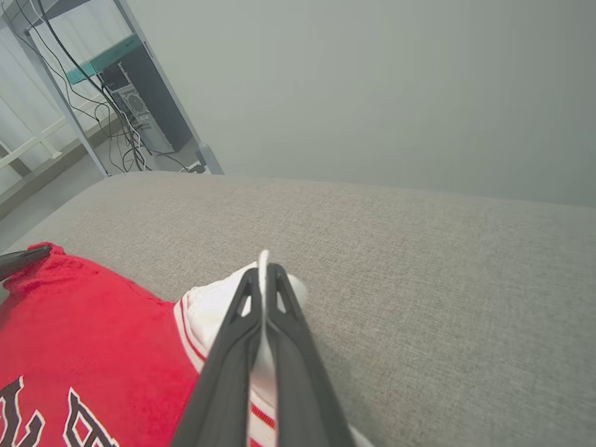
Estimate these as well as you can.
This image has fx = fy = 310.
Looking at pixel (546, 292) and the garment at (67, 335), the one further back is the garment at (67, 335).
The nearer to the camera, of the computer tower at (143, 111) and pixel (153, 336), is pixel (153, 336).
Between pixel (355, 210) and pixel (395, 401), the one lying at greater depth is pixel (355, 210).
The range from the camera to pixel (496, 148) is 14.9 in.
